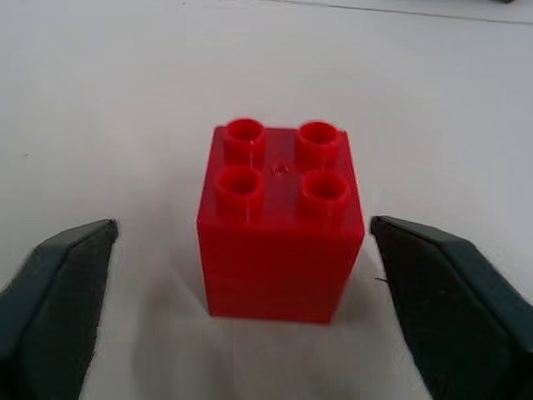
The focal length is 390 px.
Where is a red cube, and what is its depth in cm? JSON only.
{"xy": [280, 220], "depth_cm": 7.9}
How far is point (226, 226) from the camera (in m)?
0.079
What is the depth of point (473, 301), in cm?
6.2
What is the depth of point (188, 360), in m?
0.096
